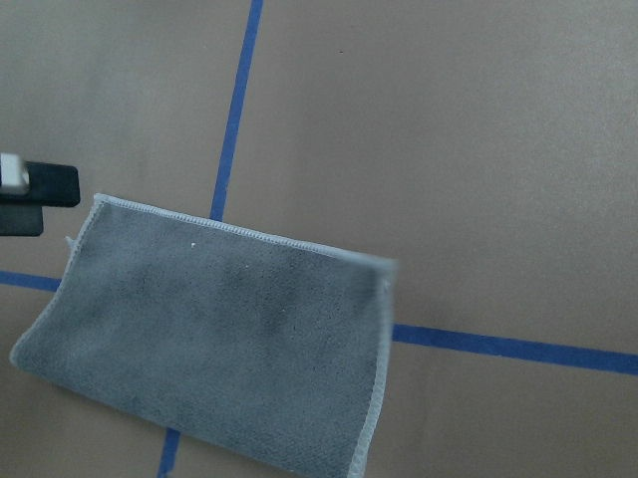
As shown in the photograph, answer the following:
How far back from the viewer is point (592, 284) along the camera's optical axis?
0.24 meters

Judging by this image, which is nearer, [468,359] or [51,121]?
[468,359]

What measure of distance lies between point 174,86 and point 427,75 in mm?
194

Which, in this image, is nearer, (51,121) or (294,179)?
(294,179)

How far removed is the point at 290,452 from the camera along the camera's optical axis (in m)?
0.26

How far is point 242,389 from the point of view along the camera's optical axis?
0.28 meters

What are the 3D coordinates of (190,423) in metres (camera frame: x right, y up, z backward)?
(-0.079, -0.115, -0.282)

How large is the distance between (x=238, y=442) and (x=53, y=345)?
0.16 m

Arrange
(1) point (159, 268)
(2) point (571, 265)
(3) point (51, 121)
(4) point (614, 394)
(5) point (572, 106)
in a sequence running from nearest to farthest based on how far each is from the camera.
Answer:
(4) point (614, 394) → (2) point (571, 265) → (5) point (572, 106) → (1) point (159, 268) → (3) point (51, 121)

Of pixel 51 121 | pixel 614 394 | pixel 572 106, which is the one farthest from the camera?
pixel 51 121

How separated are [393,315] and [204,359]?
4.82 inches

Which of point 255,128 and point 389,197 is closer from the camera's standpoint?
point 389,197

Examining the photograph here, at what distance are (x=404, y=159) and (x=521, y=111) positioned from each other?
74mm

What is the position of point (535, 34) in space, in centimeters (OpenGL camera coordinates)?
(13.4, 12.5, -28.3)

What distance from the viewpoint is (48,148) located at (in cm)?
38.5

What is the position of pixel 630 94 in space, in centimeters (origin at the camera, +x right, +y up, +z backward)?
(17.5, 8.1, -25.8)

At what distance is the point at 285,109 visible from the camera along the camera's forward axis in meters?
0.32

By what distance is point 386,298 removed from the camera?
26.9 centimetres

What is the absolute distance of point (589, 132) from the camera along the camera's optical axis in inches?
10.19

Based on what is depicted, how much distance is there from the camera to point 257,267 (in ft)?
0.97

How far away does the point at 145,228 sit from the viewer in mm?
334

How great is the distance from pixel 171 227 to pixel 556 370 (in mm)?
255

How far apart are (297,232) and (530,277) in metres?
0.14
